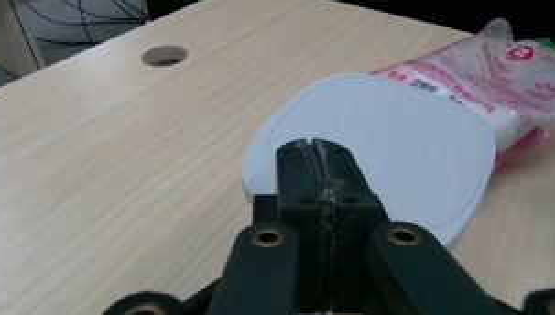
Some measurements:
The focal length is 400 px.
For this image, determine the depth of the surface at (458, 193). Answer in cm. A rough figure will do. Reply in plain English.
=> The surface at (458, 193) lies at roughly 12 cm from the camera.
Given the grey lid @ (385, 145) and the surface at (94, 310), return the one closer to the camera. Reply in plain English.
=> Out of the grey lid @ (385, 145) and the surface at (94, 310), closest to the camera is the grey lid @ (385, 145).
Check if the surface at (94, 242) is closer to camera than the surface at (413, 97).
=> No
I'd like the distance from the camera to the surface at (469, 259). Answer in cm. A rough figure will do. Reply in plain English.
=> As far as I can tell, the surface at (469, 259) is 24 cm from the camera.
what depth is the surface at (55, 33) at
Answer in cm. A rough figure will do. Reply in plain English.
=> The surface at (55, 33) appears at a camera distance of 176 cm.
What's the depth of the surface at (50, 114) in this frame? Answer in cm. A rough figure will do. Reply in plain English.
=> From where the picture was taken, the surface at (50, 114) is about 35 cm away.
